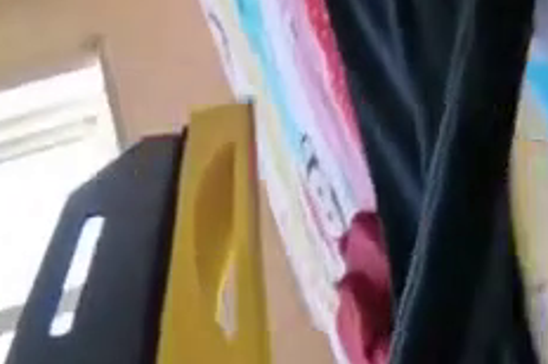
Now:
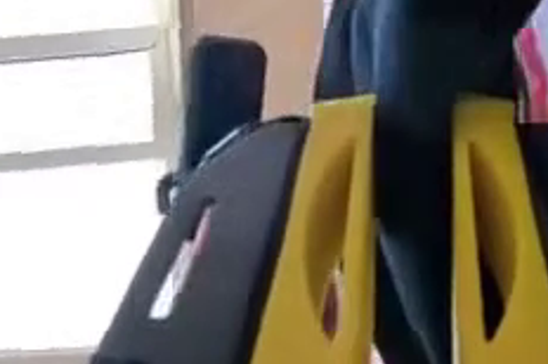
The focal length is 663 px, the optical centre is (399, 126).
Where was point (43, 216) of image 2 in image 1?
out of view
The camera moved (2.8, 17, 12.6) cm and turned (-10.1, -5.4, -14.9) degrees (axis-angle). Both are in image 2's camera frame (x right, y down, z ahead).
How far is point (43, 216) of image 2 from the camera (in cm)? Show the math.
Same point in image 1: out of view, so can't triangulate
Depth ≈ 151.6 cm
